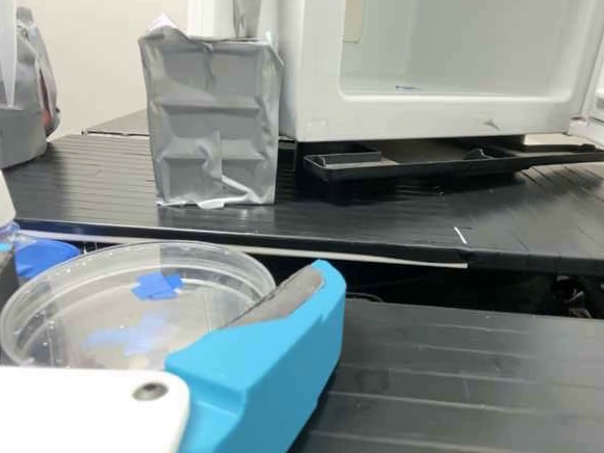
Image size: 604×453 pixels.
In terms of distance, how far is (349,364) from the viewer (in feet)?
0.530

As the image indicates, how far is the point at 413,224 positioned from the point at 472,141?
0.630ft

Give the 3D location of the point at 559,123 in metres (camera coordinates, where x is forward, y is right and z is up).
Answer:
(0.465, 0.261, 0.105)

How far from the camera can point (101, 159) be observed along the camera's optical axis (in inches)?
17.31

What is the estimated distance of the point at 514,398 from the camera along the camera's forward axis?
151 millimetres

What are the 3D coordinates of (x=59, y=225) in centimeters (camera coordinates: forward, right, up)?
(29.3, -15.6, 0.0)

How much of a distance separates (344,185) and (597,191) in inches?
8.64

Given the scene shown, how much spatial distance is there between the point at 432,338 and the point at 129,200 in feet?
0.810

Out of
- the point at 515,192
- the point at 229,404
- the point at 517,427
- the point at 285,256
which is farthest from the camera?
the point at 515,192

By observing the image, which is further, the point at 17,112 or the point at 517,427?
the point at 17,112

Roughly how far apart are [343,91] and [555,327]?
239 millimetres

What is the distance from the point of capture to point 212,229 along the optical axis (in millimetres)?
292

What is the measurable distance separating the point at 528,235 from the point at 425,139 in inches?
7.20

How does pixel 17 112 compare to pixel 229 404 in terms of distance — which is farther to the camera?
pixel 17 112

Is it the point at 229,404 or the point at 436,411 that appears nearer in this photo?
the point at 229,404

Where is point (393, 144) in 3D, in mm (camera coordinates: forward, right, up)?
(416, 84, 75)

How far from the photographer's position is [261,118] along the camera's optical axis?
1.034ft

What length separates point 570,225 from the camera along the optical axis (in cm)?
32.0

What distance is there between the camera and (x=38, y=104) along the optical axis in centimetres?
42.0

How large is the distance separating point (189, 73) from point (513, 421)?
0.265m

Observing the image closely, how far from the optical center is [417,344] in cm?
17.4

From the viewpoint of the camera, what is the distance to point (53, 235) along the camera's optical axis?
294 millimetres

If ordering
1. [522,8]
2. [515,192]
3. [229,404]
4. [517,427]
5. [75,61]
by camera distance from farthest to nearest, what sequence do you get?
[75,61]
[522,8]
[515,192]
[517,427]
[229,404]
